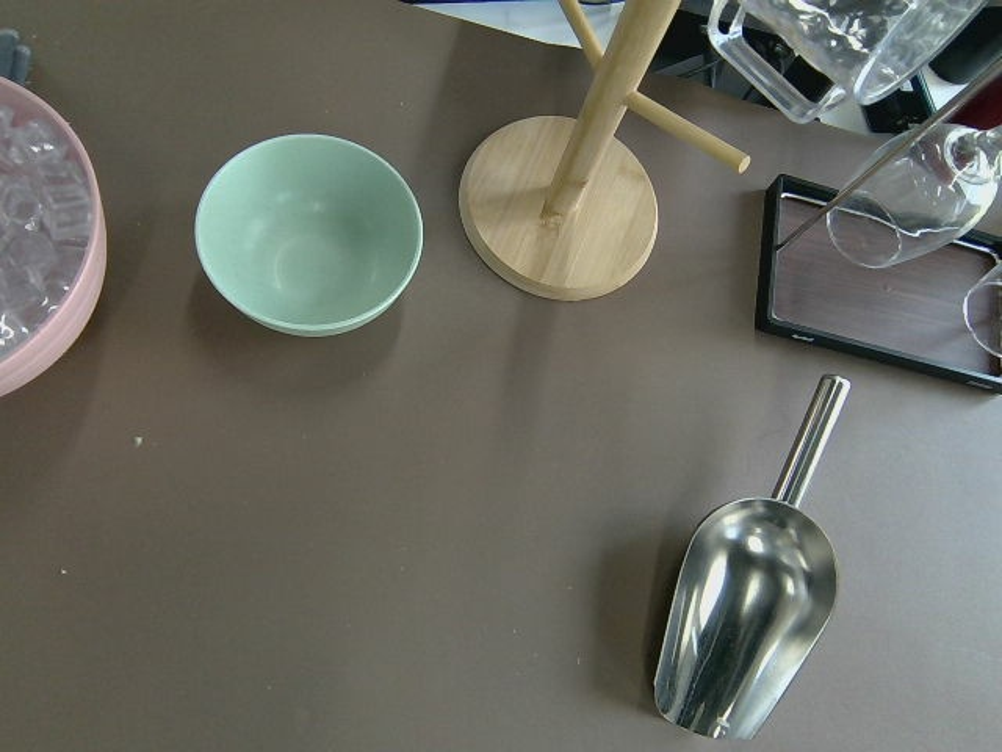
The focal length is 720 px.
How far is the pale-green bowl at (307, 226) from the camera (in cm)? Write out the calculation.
Physical size ≈ 13.5 cm
Edges: (218, 172), (400, 294)
Apparent size = √((400 − 218)² + (294 − 172)²) = 219 px
Distance = focal length × physical size / apparent size = 720 × 13.5 / 219 = 44.4 cm
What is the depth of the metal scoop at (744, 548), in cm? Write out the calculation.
Physical size ≈ 8.9 cm
Edges: (694, 536), (835, 572)
Apparent size = √((835 − 694)² + (572 − 536)²) = 146 px
Distance = focal length × physical size / apparent size = 720 × 8.9 / 146 = 43.9 cm
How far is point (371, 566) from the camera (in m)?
0.438
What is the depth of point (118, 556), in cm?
41.5
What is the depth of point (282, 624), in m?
0.419
